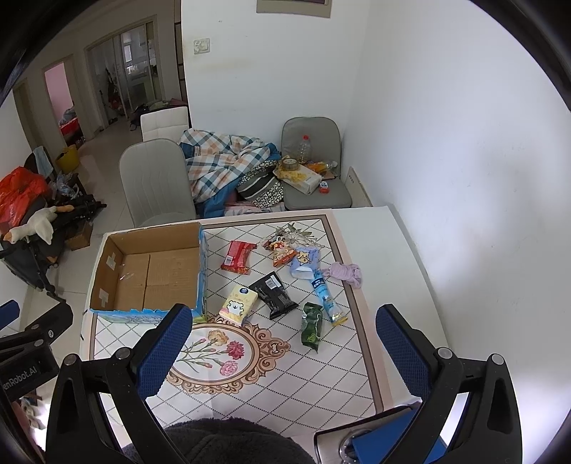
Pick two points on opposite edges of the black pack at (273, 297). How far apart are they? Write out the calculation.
Real span ~ 11.6 cm
Opposite edges: (261, 278), (285, 314)
Span in the image = sqrt((285 - 261)**2 + (314 - 278)**2) = 43 px
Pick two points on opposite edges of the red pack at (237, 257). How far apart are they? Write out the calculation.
Real span ~ 9.3 cm
Opposite edges: (234, 272), (242, 241)
Span in the image = sqrt((242 - 234)**2 + (272 - 241)**2) = 32 px
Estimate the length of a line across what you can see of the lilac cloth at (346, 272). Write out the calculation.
Real span ~ 10.1 cm
Opposite edges: (329, 266), (362, 279)
Span in the image = sqrt((362 - 329)**2 + (279 - 266)**2) = 35 px
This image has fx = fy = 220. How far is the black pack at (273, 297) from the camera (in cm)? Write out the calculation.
Depth = focal length * real span / span in the image = 220 * 11.6 / 43 = 59.3 cm
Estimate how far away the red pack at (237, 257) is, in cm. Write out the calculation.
Depth = focal length * real span / span in the image = 220 * 9.3 / 32 = 63.9 cm
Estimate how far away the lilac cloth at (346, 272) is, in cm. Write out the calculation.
Depth = focal length * real span / span in the image = 220 * 10.1 / 35 = 63.5 cm
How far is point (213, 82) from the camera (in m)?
0.937
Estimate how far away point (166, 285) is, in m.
0.561
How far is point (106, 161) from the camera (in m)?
2.208
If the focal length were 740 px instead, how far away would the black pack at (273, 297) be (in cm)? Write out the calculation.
Depth = focal length * real span / span in the image = 740 * 11.6 / 43 = 199.6 cm
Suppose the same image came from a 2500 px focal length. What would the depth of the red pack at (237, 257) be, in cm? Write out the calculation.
Depth = focal length * real span / span in the image = 2500 * 9.3 / 32 = 726.6 cm
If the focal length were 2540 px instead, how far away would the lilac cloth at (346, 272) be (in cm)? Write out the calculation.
Depth = focal length * real span / span in the image = 2540 * 10.1 / 35 = 733.0 cm
